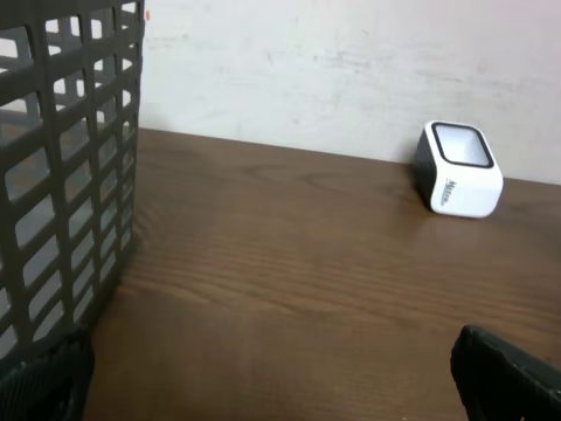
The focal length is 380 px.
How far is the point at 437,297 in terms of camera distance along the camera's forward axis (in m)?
0.36

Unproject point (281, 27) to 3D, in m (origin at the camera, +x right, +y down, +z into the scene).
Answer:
(0.000, -0.252, 0.522)

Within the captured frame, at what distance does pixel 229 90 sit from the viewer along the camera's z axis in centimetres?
57.1

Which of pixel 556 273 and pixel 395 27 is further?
pixel 395 27

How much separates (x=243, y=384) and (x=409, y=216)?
12.09 inches

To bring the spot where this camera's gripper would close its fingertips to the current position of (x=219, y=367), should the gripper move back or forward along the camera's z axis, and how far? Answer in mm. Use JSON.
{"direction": "forward", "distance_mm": 175}

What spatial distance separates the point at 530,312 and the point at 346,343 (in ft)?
0.64

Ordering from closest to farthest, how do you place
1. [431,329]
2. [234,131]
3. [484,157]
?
[431,329] < [484,157] < [234,131]

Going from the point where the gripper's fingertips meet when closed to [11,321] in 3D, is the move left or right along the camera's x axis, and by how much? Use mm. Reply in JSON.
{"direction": "left", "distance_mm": 113}

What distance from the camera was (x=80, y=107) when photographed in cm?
18.1

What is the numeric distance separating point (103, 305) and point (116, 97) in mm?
167

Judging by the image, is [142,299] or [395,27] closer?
[142,299]

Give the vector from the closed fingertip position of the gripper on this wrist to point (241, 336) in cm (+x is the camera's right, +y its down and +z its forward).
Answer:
(-2.7, 6.4, 19.9)

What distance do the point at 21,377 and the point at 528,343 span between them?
38.0 centimetres

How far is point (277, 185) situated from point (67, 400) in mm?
426

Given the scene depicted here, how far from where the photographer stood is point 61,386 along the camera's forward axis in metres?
0.08

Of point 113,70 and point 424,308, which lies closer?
point 113,70

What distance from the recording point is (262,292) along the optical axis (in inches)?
13.24

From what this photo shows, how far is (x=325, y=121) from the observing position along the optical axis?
1.928 feet

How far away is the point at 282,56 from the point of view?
1.779 feet

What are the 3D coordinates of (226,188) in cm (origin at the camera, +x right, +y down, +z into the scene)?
(-6.9, -2.7, 47.7)

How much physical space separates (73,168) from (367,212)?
1.176 ft

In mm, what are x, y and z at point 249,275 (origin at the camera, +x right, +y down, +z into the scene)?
(-29, 60, 352)

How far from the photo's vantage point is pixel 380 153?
24.02 inches

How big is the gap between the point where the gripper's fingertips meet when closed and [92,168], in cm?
17.0

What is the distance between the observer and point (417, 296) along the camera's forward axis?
1.185ft

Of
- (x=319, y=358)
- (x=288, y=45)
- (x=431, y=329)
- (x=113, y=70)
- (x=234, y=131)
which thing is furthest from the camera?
(x=234, y=131)
